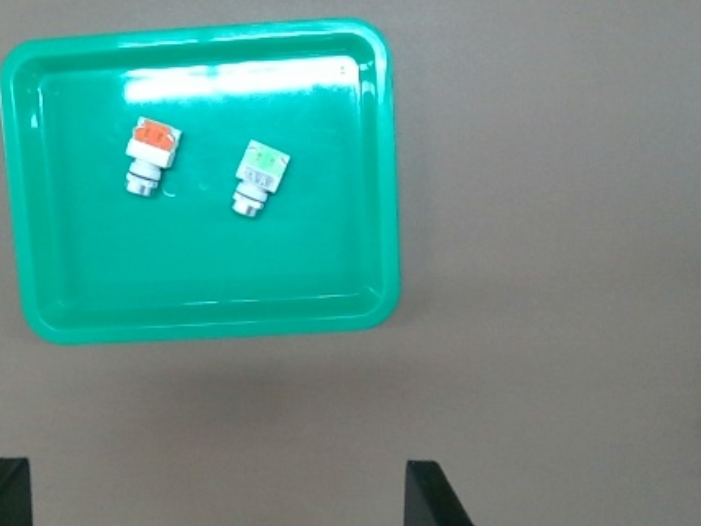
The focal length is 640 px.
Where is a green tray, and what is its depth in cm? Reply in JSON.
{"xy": [61, 300], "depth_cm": 58.1}
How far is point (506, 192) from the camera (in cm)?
56.3
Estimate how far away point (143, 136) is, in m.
0.536
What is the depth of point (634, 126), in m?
0.552
